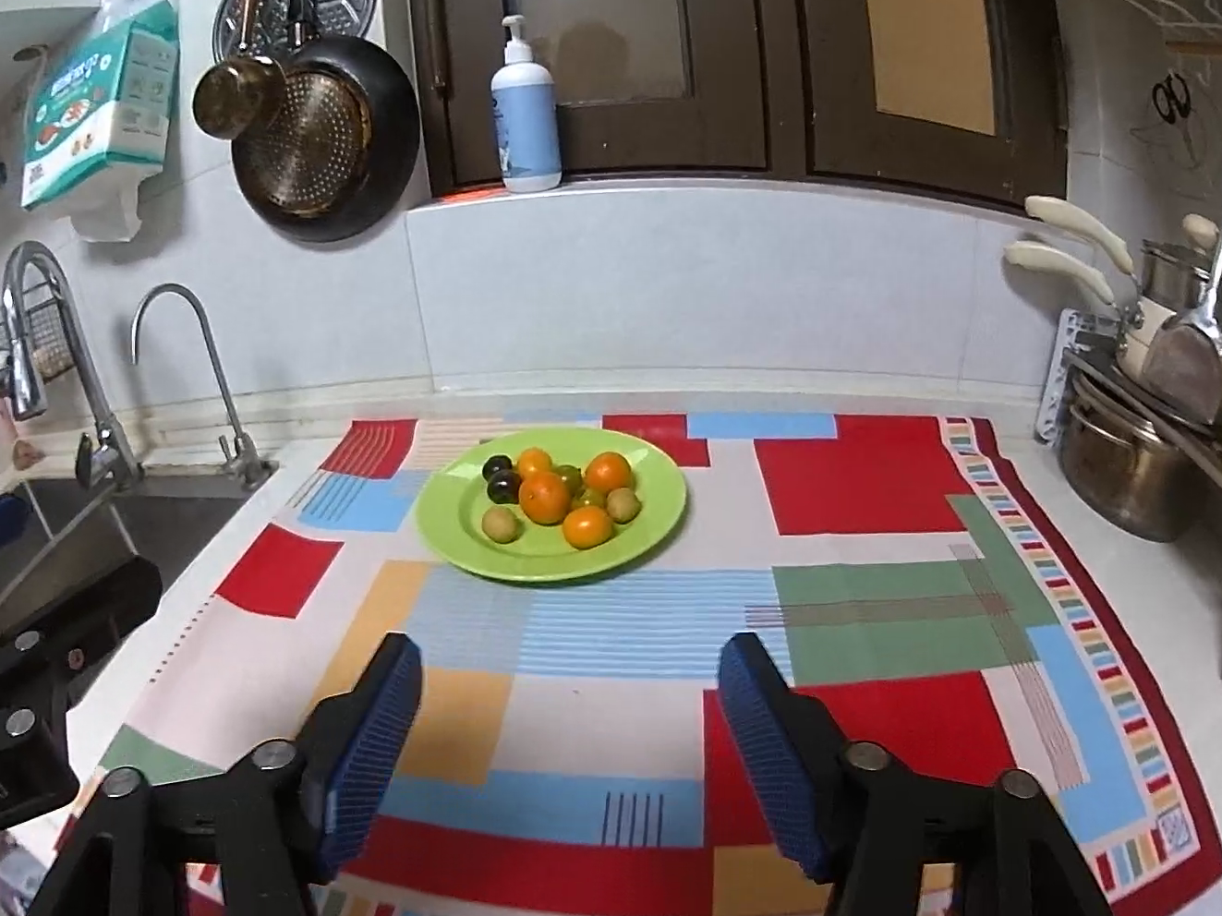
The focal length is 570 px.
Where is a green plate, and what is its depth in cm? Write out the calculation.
Pixel: (451, 505)
Edge pixels: (416, 512), (685, 497)
Apparent size = √((685 − 416)² + (512 − 497)²) = 269 px
Real size ≈ 21.7 cm
Depth = focal length × real size / apparent size = 570 × 21.7 / 269 = 46.0 cm
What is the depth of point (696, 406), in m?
0.56
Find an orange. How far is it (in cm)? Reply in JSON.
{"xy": [589, 525], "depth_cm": 40.6}
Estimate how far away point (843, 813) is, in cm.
6.5
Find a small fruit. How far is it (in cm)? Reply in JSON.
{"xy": [610, 472], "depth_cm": 44.9}
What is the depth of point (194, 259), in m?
0.55
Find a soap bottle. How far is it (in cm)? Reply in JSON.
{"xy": [523, 92], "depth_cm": 43.2}
